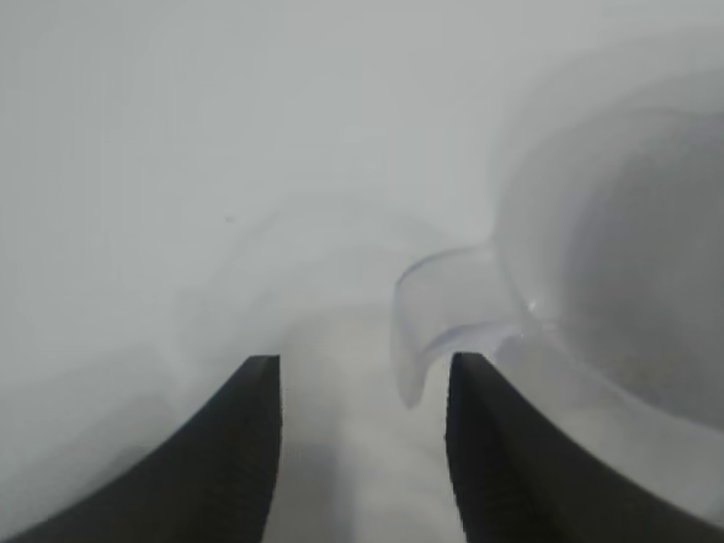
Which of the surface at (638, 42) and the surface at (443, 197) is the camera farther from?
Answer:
The surface at (638, 42).
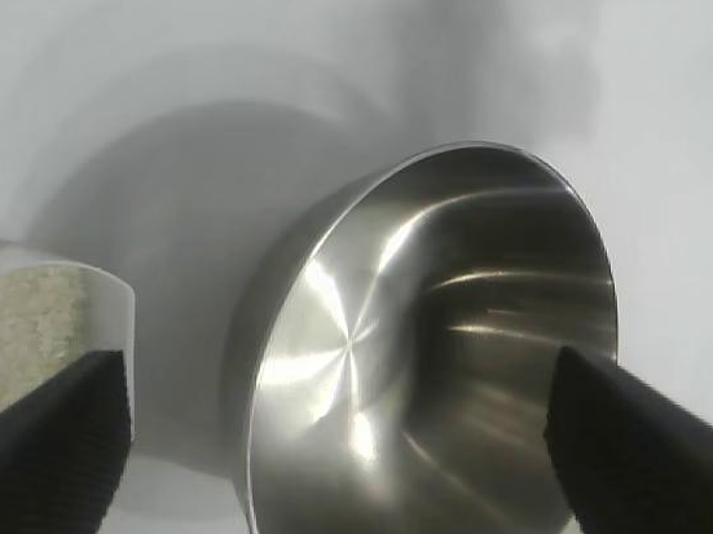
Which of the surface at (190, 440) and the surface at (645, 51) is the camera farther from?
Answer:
The surface at (645, 51).
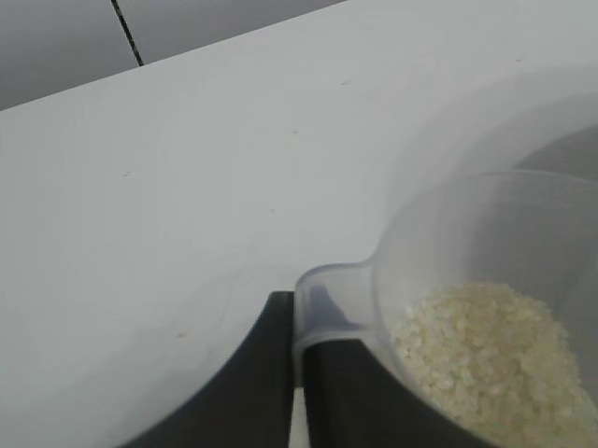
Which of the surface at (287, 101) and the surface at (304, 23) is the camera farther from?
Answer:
The surface at (304, 23).
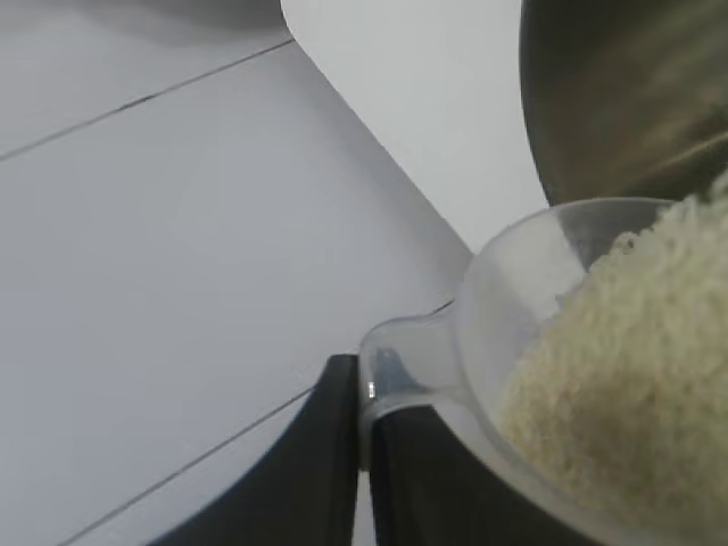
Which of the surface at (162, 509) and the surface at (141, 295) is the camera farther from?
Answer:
The surface at (141, 295).
